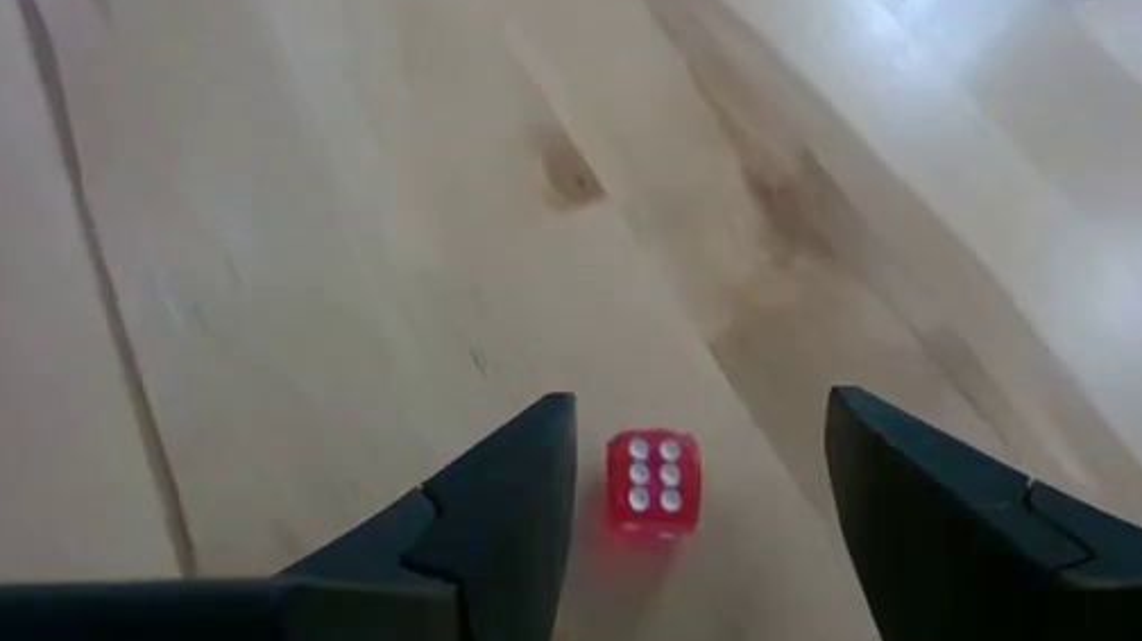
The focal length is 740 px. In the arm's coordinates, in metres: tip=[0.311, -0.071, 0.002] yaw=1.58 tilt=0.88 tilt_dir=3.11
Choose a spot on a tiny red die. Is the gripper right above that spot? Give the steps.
Tiny red die: at (651, 485)
Where the gripper would land: (705, 462)
Error right in the picture ≈ -0.009 m
Error up in the picture ≈ -0.008 m
Picture right, in the arm's axes = (cos(yaw), sin(yaw)) = (cos(1.58), sin(1.58)) = (-0.009, 1.000)
Picture up, in the arm's axes = (-sin(yaw), cos(yaw)) = (-1.000, -0.009)
Move = error right × picture right + error up × picture up = -0.009 × (-0.009, 1.000) + (-0.008) × (-1.000, -0.009) = (0.008, -0.009) m
Goal = tip + move = (0.311, -0.071) + (0.008, -0.009) = (0.319, -0.080) m
Distance to move = √(0.008² + (-0.009)²) = 0.012 m
Lined up (within 0.02 m)? 0.012 < 0.02, so yes
